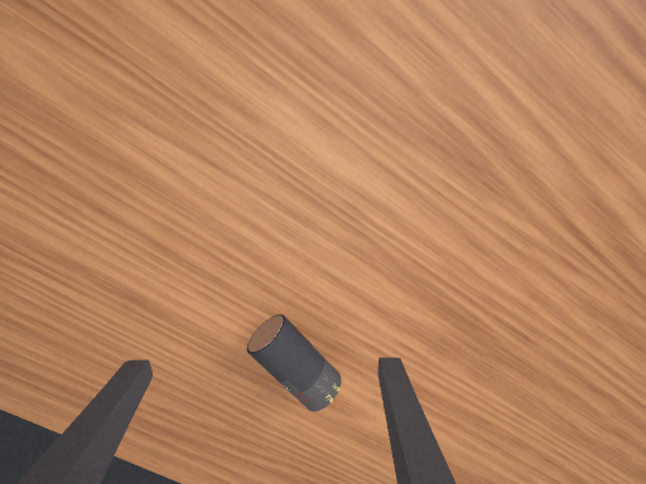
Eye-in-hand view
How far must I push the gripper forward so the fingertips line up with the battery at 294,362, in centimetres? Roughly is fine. 6 cm.
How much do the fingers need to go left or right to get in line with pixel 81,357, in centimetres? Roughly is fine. 13 cm to the left.
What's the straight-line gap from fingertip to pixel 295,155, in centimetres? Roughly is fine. 10 cm.
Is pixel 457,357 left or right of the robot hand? Right.
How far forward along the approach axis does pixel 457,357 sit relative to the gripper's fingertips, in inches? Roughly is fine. 3 in.
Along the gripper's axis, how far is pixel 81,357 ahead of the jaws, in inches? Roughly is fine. 3 in.
